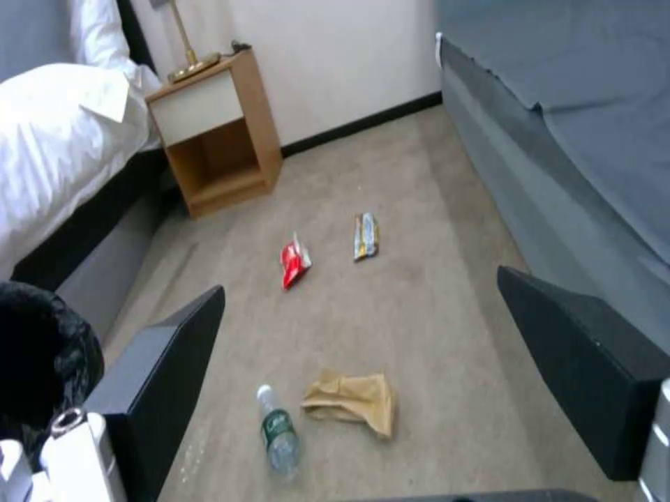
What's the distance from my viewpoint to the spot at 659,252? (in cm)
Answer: 31 cm
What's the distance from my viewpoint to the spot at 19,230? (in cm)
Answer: 86 cm
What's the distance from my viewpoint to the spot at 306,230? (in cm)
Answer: 121 cm
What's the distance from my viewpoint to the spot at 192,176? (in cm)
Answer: 162 cm
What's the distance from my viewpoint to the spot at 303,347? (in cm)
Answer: 82 cm
